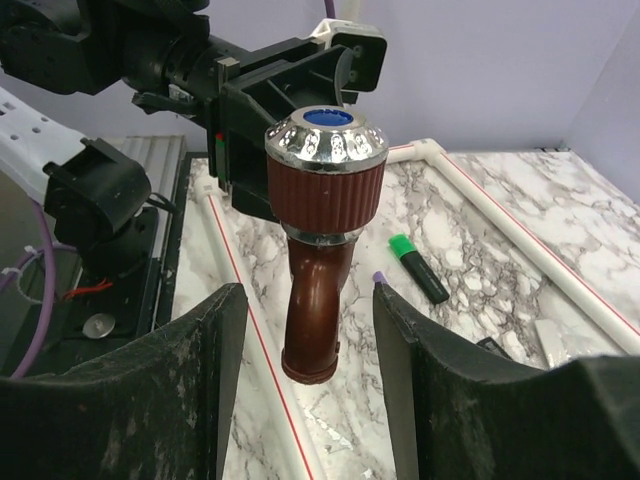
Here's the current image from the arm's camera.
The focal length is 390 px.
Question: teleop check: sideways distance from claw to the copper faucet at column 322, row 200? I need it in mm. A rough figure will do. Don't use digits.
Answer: six millimetres right

